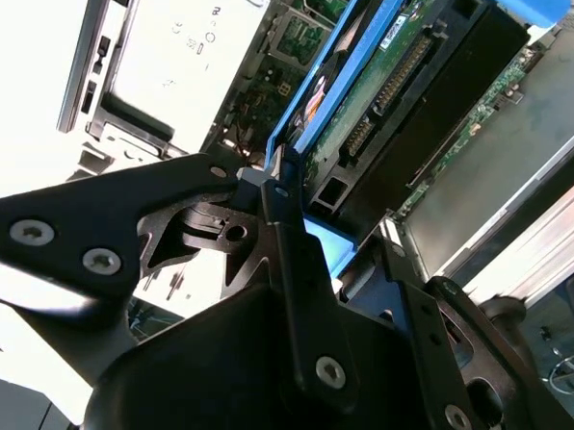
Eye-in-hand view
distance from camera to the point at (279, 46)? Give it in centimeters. 37.7 cm
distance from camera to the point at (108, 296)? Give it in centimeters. 6.5 cm
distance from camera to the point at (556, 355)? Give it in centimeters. 171.1 cm
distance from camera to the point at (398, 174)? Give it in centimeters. 12.4 cm
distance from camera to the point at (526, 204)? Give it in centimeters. 29.4 cm
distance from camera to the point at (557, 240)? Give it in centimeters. 51.4 cm
